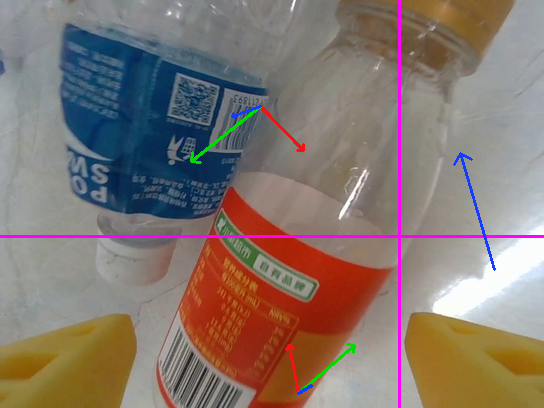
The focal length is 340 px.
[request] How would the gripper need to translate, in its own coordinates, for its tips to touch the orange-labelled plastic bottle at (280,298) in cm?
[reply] You'd move 0.3 centimetres to the right, 1.3 centimetres up and 0.1 centimetres back.
